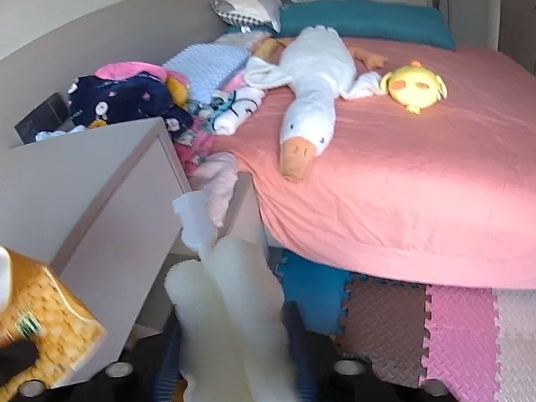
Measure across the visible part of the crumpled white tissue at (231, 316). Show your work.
True size ≈ 4.0 cm
Endpoints: (181, 325), (282, 308)
Size in the image = √((282 − 181)² + (325 − 308)²) = 102 px
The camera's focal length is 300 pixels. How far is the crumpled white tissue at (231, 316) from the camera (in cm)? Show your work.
Depth = focal length × true size / size in the image = 300 × 4.0 / 102 = 11.8 cm
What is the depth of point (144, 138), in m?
0.368
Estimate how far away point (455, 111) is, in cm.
72.1
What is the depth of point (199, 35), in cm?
128.0
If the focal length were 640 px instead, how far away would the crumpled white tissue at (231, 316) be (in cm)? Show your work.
Depth = focal length × true size / size in the image = 640 × 4.0 / 102 = 25.1 cm
